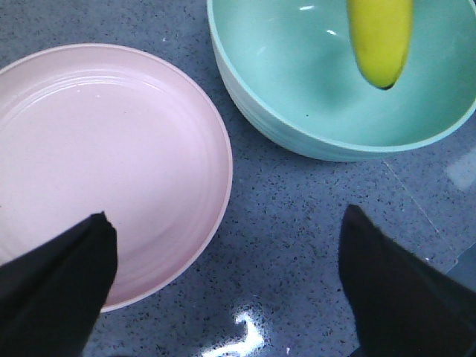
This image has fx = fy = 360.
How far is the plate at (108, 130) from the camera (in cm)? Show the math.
True size ≈ 19.2 cm
Edge pixels: (116, 45), (116, 308)
Size in pixels = 308 - 45 = 263 px
Distance from the camera = focal length * true size / size in pixels = 360 * 19.2 / 263 = 26.3 cm
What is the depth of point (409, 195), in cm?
31.1
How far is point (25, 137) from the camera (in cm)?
27.3
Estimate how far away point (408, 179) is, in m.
0.316
